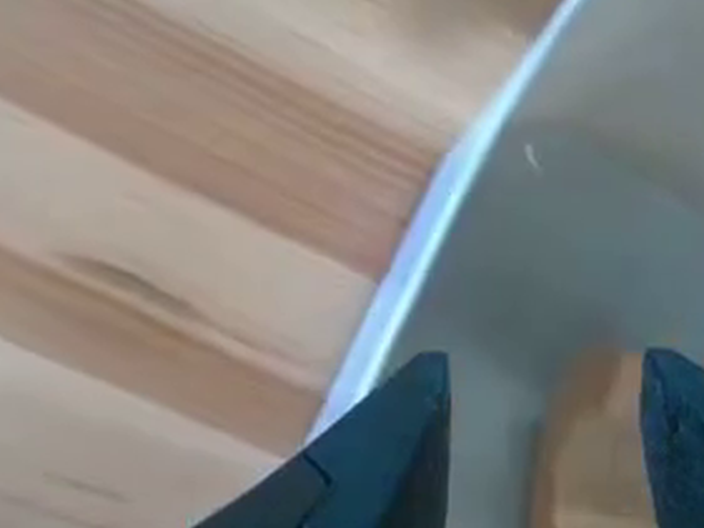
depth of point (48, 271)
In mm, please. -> About 183 millimetres.
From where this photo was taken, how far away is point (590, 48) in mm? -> About 146 millimetres.
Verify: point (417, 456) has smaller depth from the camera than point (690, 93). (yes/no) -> Yes.
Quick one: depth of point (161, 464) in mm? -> About 183 millimetres.
